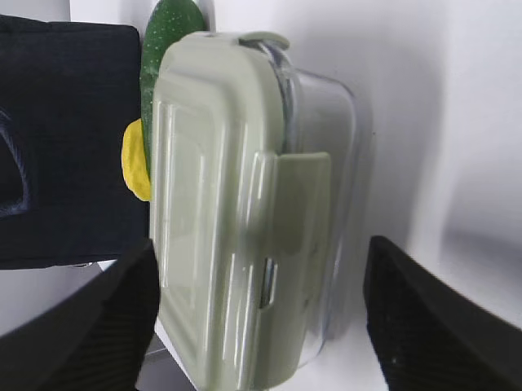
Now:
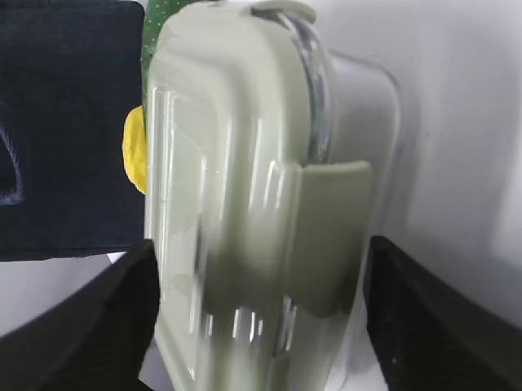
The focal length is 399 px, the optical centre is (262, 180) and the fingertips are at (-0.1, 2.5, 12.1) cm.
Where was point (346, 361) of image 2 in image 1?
[322, 328]
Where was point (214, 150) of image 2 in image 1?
[211, 149]
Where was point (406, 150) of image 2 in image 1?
[363, 148]
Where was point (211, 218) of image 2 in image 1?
[209, 206]
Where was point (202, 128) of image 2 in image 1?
[201, 132]
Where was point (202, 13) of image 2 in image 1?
[200, 42]
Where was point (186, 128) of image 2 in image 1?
[187, 133]
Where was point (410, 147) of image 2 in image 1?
[366, 146]
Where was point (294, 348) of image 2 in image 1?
[277, 299]
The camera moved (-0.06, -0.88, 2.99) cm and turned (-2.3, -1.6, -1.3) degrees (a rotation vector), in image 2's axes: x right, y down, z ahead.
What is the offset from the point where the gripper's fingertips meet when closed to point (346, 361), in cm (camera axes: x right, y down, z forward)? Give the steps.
Same point in image 1: (322, 328)
Lens distortion: small
Corrected for the turn = (322, 328) rotated by (2.3, 1.6, 1.3) degrees = (329, 312)
Disparity in y = 312 - 361 = -49 px
Pixels from centre = 312 - 180 = 132 px
Depth = (focal length · move down - pixels from centre · move ahead) / disparity = (399 · (-0.88) - 132 · 2.99) / (-49) = (-351.12 - 394.68) / (-49) = -745.8 / (-49) = 15.2 cm
Right of the camera = (x - centre x) · depth / focal length = (346 - 262) · 15.2 / 399 = 3.2 cm
Down from the camera = (y - centre y) · depth / focal length = (361 - 180) · 15.2 / 399 = 6.9 cm
Offset = (right, down, depth) - fingertips = (3.2, 6.9, 15.2) - (-0.1, 2.5, 12.1) = (3.3, 4.4, 3.1) cm
Would closing now pinch that exact spot? no
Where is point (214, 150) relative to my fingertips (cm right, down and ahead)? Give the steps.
Same point in image 1: (211, 149)
Lens distortion: small
Corrected for the turn = (211, 149) rotated by (2.3, 1.6, 1.3) degrees = (223, 132)
Disparity in y = 132 - 150 = -18 px
Pixels from centre = 132 - 180 = -48 px
Depth = (focal length · move down - pixels from centre · move ahead) / disparity = (399 · (-0.88) - (-48) · 2.99) / (-18) = (-351.12 - (-143.52)) / (-18) = -207.6 / (-18) = 11.5 cm
Right of the camera = (x - centre x) · depth / focal length = (214 - 262) · 11.5 / 399 = -1.4 cm
Down from the camera = (y - centre y) · depth / focal length = (150 - 180) · 11.5 / 399 = -0.9 cm
Offset = (right, down, depth) - fingertips = (-1.4, -0.9, 11.5) - (-0.1, 2.5, 12.1) = (-1.3, -3.4, -0.6) cm
Would closing now pinch that exact spot? no
